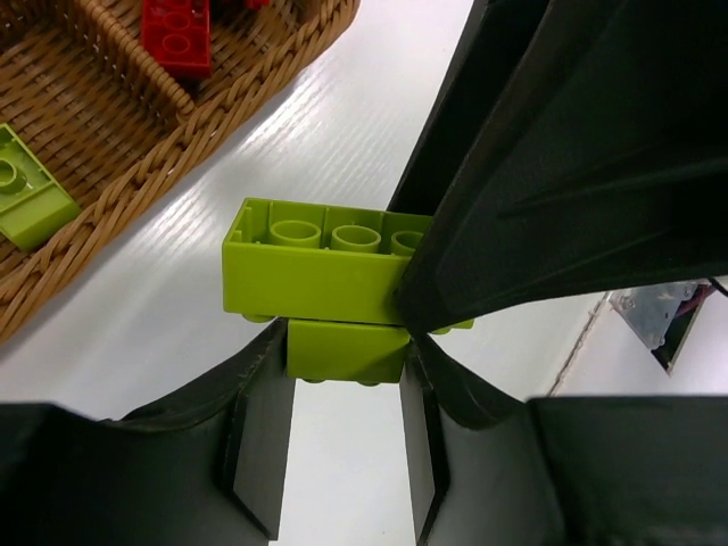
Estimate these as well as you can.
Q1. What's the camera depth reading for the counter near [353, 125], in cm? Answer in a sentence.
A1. It's 30.1 cm away.

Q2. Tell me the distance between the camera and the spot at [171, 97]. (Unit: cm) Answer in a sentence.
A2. Its depth is about 19.9 cm.

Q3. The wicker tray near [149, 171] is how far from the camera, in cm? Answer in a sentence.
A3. The depth is 19.9 cm.

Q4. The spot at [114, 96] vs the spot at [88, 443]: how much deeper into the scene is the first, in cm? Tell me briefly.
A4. 19.5 cm.

